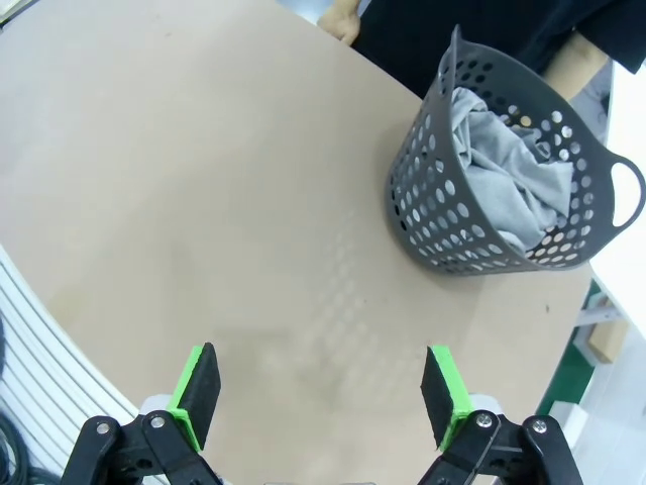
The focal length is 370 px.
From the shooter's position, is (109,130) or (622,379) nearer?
(109,130)

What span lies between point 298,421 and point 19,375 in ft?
1.194

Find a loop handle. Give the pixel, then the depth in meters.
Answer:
(629, 193), 0.629 meters

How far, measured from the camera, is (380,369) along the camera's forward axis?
428 mm

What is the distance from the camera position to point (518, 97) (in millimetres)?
374

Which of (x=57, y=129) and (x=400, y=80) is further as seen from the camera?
(x=400, y=80)

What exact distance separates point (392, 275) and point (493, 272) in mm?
134

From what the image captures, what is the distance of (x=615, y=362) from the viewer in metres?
1.235

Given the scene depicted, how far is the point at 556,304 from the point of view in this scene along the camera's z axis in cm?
50.5

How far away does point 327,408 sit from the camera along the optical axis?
0.404 meters

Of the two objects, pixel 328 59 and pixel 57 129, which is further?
pixel 328 59

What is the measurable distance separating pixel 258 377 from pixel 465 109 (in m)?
0.389

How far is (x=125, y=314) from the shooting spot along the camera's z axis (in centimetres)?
38.2

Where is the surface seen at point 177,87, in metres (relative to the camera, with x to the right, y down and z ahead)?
(-0.211, -0.236, 0.464)

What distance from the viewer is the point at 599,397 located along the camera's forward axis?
47.18 inches

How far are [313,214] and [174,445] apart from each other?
0.390m

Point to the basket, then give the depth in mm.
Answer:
(444,201), 323 mm

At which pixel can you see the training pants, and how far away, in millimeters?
(505,168), 385 millimeters

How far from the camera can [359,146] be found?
1.625ft

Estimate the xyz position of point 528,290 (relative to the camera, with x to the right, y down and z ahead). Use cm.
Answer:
(31.2, 6.0, 49.8)
